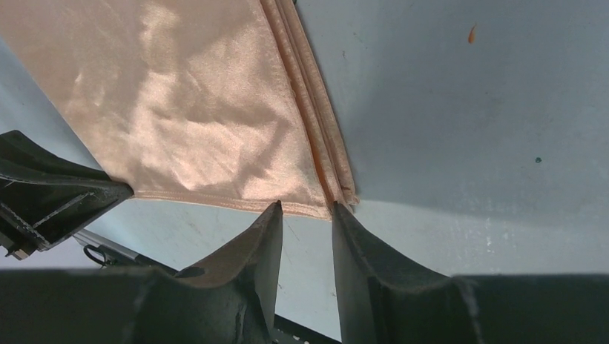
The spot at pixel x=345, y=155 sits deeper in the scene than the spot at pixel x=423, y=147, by 2.4 cm.
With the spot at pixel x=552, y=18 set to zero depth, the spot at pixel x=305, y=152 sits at 7.2 cm.
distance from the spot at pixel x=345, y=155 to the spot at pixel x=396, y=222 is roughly 4.1 cm
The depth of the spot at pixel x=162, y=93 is 18.7 cm.
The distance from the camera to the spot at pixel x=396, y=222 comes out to 15.1 cm.
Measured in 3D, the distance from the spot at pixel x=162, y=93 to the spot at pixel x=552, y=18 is 18.1 cm.
